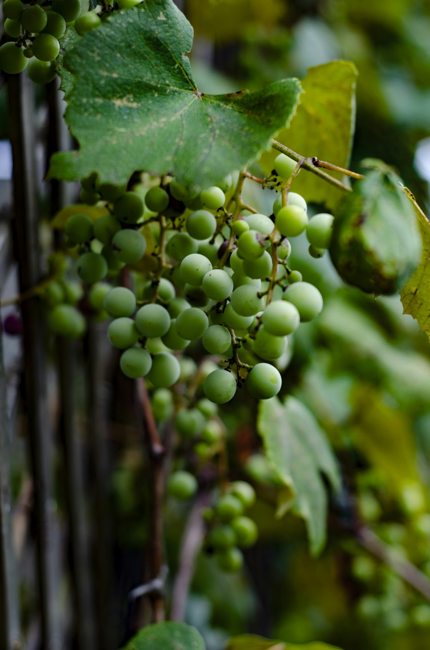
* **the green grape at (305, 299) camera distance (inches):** 11
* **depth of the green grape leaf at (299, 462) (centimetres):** 41
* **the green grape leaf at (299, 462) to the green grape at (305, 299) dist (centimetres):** 15
